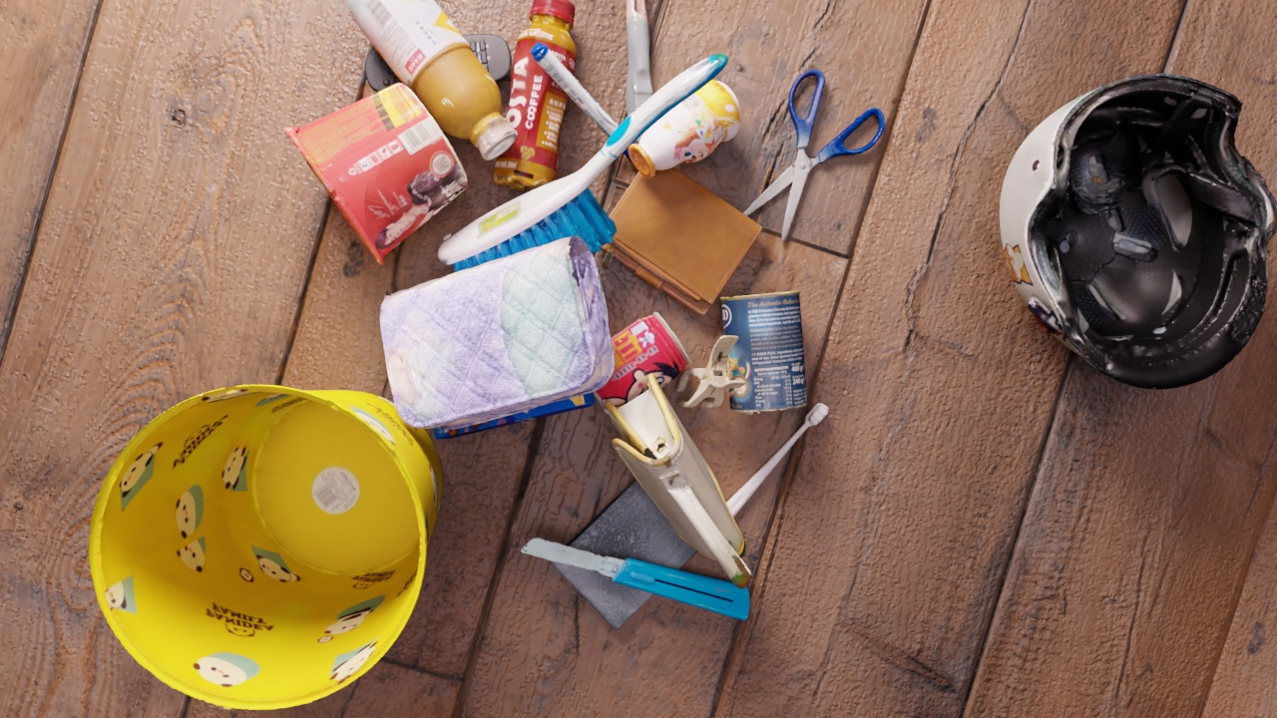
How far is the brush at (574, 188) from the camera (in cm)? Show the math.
Edges: (441, 261), (726, 60)
True size across the view ≈ 31.1 cm
Size in the image = √((726 − 441)² + (261 − 60)²) = 349 px
Focal length ≈ 920 px
Depth = focal length × true size / size in the image = 920 × 31.1 / 349 = 82.0 cm
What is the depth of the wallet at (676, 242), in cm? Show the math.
Edges: (620, 197), (734, 272)
True size across the view ≈ 13.1 cm
Size in the image = √((734 − 620)² + (272 − 197)²) = 136 px
Depth = focal length × true size / size in the image = 920 × 13.1 / 136 = 88.6 cm
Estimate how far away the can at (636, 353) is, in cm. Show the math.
Edges: (595, 394), (679, 339)
True size across the view ≈ 9.5 cm
Size in the image = √((679 − 595)² + (394 − 339)²) = 100 px
Depth = focal length × true size / size in the image = 920 × 9.5 / 100 = 87.4 cm
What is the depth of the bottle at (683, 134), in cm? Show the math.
Edges: (637, 170), (737, 98)
True size across the view ≈ 11.5 cm
Size in the image = √((737 − 637)² + (170 − 98)²) = 123 px
Depth = focal length × true size / size in the image = 920 × 11.5 / 123 = 86.0 cm
